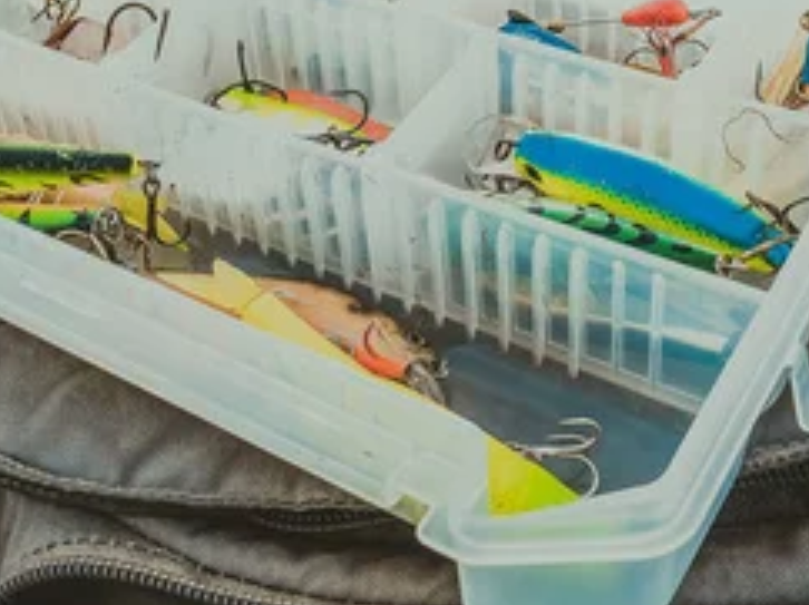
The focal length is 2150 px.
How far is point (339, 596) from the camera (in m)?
0.484
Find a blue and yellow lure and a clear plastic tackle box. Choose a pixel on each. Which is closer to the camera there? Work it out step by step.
Blue and yellow lure: at (646, 195), depth ≈ 52.6 cm
Clear plastic tackle box: at (429, 61), depth ≈ 59.3 cm
Compare the depths: 52.6 < 59.3
Closer to the camera: blue and yellow lure
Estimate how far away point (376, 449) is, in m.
0.463
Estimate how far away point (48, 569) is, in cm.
49.5
